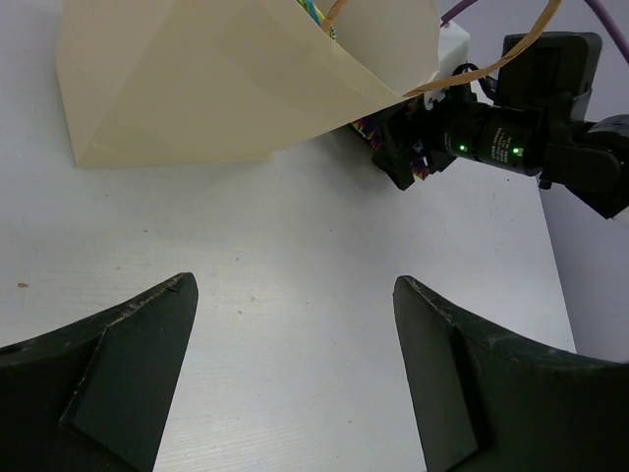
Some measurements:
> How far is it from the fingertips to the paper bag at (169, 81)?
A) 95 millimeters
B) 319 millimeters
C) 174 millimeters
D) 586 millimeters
C
